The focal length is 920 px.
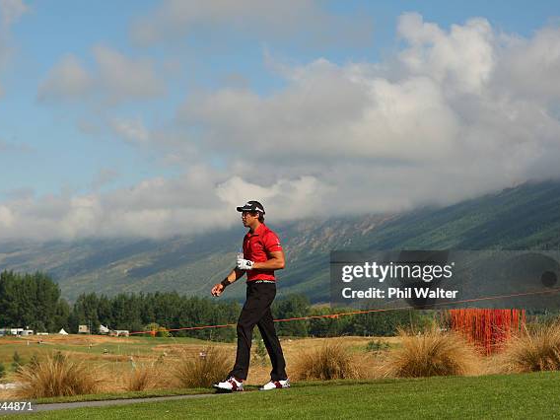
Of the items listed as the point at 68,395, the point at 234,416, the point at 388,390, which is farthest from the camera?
the point at 68,395

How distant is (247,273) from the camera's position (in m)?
13.5

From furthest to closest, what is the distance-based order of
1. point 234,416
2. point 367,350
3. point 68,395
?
point 367,350 > point 68,395 > point 234,416

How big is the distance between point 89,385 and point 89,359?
2.92 metres

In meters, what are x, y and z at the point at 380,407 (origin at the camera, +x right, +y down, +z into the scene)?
(1.14, 2.25, 10.51)

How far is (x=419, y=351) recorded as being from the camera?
1547cm

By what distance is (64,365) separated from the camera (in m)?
15.1

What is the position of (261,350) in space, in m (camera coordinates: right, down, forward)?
(-0.55, 4.24, 27.90)

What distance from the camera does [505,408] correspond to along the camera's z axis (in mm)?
9979

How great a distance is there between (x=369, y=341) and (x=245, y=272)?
7.83 m

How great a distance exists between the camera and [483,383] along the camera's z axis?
1242 cm

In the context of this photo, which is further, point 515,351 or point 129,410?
point 515,351

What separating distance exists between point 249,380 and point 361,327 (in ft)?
60.6

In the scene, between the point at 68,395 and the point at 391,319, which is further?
the point at 391,319

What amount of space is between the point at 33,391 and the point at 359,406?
6.42m

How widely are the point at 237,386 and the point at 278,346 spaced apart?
86cm

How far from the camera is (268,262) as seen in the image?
1327 centimetres

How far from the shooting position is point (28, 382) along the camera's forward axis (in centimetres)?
1503

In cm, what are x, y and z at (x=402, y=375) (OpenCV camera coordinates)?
(206, 277, 1552)

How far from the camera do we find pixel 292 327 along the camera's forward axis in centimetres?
6294

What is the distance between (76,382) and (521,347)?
730 cm

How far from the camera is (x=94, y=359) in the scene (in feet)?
65.6
